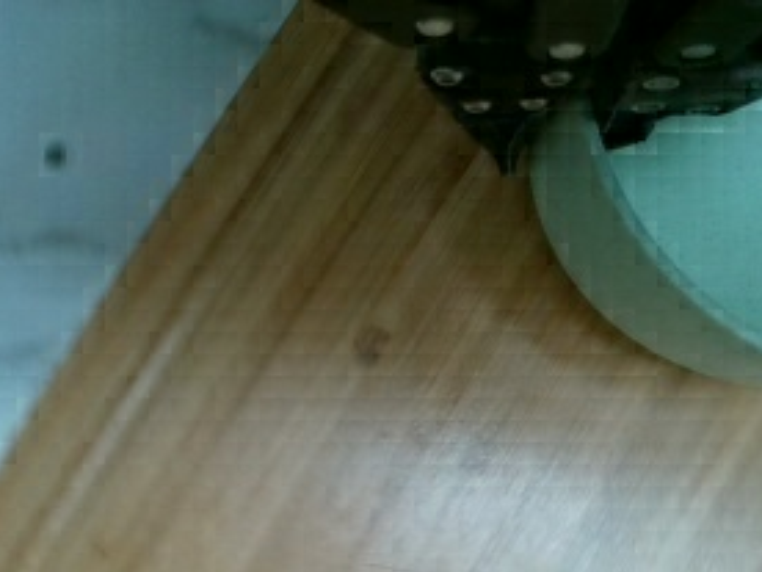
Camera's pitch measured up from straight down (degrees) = 9
